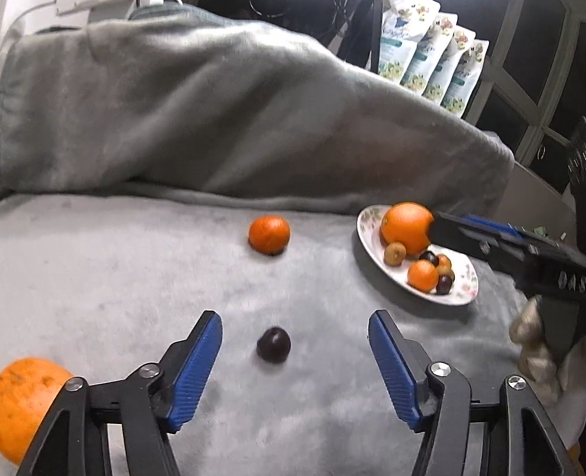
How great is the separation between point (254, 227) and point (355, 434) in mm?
201

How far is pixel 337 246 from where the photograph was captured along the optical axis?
12.49 inches

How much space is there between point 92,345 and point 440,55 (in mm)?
665

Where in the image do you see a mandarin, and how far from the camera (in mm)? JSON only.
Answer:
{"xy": [268, 235], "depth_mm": 262}

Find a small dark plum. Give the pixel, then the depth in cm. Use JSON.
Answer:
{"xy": [273, 344], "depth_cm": 18.2}

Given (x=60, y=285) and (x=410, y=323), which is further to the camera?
(x=410, y=323)

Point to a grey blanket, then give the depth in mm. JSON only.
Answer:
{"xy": [120, 268], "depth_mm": 205}

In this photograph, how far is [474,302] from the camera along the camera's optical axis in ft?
1.010

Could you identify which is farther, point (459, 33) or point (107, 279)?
point (459, 33)

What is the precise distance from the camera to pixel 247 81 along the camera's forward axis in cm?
24.3

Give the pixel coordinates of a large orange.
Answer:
(21,402)

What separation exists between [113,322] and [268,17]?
1.332 m

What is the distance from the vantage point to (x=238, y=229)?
293mm

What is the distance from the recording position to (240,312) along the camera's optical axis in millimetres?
213

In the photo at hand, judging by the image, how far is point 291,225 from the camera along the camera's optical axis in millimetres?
324

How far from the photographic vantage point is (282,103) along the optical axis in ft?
0.905

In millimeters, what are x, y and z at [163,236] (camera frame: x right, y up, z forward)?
(-126, 2, 249)

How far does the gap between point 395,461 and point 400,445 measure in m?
0.014

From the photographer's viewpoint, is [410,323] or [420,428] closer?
[420,428]

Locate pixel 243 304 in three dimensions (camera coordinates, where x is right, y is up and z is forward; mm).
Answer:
(-40, -55, 220)

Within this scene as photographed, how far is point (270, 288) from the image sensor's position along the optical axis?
0.242 meters
